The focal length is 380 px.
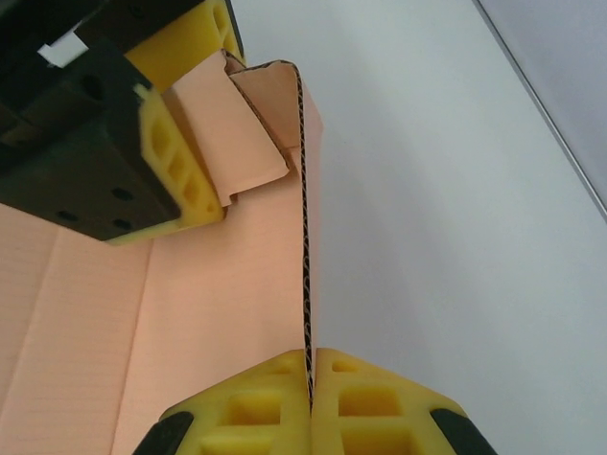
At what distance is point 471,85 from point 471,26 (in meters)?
0.097

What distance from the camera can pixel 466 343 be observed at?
30.0cm

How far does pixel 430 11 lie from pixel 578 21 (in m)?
0.152

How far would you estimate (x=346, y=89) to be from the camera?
0.348 metres

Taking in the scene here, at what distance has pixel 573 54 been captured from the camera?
393 mm

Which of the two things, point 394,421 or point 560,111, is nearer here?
point 394,421

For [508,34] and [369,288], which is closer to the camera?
[369,288]

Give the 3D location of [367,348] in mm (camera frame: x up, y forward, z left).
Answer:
(-87, 271, -47)

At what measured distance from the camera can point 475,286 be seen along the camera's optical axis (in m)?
0.322

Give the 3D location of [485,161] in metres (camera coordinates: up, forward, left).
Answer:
(0.067, 0.379, -0.186)

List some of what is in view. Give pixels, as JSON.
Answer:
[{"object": "paper box", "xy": [227, 313]}]

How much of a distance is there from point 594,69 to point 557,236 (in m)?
0.177

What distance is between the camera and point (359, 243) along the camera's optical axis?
298mm

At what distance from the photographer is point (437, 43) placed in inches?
16.43

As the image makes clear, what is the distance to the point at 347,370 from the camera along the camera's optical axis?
0.261ft

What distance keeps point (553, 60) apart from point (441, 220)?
0.818 feet

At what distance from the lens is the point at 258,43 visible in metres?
0.330

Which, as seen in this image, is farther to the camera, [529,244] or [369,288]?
[529,244]
